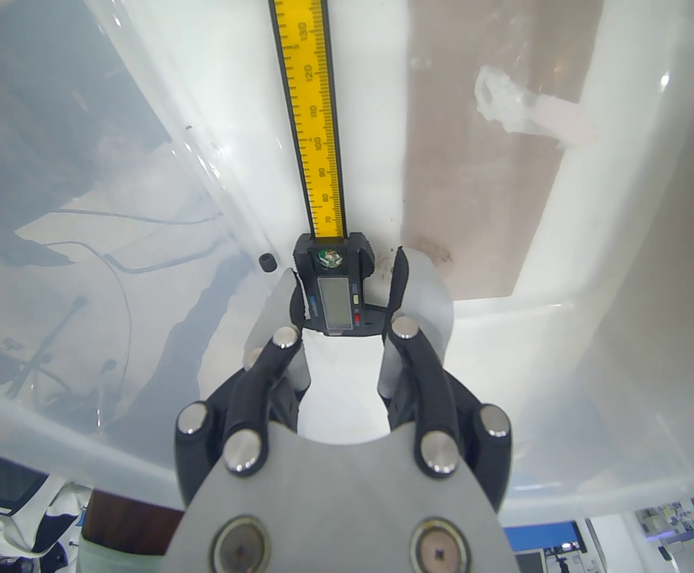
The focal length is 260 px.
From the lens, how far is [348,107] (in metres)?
0.089

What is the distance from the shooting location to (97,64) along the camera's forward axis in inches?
3.06

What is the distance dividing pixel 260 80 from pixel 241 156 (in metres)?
0.028

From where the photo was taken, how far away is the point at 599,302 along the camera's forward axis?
151 mm

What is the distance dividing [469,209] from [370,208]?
0.044m

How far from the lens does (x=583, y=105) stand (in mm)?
85

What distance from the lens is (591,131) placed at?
0.090m

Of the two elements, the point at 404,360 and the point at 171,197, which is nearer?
the point at 404,360

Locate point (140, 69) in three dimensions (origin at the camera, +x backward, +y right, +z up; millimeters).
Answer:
(-80, -70, 70)

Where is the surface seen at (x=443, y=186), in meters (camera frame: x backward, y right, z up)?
(-0.107, 0.040, 0.037)

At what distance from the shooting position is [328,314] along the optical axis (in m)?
0.130

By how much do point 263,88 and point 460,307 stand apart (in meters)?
0.148

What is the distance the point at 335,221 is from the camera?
0.354 ft

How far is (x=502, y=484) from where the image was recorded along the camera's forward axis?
0.056 metres

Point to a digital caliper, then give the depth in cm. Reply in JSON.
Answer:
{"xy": [331, 293], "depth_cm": 12.2}

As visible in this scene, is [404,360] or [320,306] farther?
[320,306]

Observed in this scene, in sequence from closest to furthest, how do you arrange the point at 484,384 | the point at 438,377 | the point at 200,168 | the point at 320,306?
the point at 438,377
the point at 200,168
the point at 320,306
the point at 484,384

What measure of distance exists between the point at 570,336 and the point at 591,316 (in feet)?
0.085
